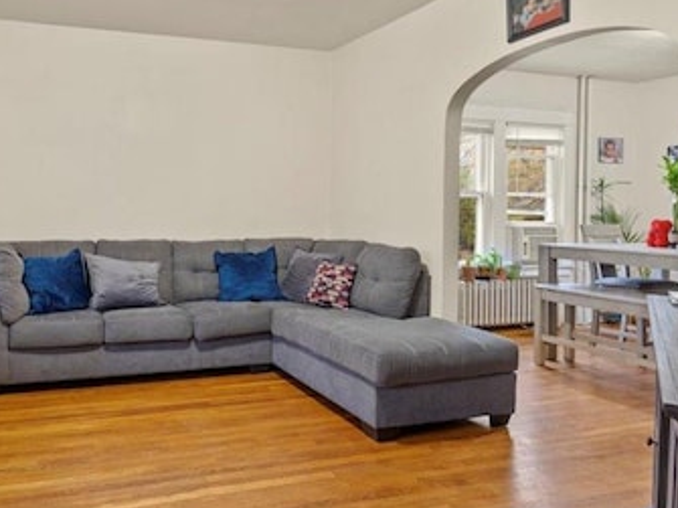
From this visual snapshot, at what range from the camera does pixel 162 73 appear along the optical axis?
15.6 feet

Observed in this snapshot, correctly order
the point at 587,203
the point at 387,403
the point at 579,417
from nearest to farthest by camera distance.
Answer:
1. the point at 387,403
2. the point at 579,417
3. the point at 587,203

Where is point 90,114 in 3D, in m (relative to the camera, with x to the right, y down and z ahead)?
(-1.97, -1.11, 4.48)

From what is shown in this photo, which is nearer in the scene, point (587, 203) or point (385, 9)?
point (385, 9)

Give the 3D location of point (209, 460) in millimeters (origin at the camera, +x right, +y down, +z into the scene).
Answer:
(-609, 949, 2792)

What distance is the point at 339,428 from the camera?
334 cm

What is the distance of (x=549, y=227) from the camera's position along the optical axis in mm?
6843

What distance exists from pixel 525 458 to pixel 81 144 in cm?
364

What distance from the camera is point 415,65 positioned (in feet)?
14.6

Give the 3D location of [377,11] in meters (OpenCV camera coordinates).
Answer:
(0.25, -1.74, 4.40)

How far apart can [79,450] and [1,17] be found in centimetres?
324

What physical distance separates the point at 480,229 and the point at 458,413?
137 inches

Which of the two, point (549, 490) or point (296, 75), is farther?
point (296, 75)

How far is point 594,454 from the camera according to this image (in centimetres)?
326

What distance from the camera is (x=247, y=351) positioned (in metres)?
4.26

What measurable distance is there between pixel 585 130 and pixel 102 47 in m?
4.94

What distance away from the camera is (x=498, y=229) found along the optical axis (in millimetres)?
6563

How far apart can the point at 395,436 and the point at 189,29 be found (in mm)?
3355

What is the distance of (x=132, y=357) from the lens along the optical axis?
3.87 meters

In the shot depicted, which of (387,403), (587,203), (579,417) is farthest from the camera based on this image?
(587,203)

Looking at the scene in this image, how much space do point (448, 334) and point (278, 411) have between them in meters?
1.03

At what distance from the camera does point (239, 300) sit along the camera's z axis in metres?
4.52

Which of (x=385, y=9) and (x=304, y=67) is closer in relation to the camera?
(x=385, y=9)
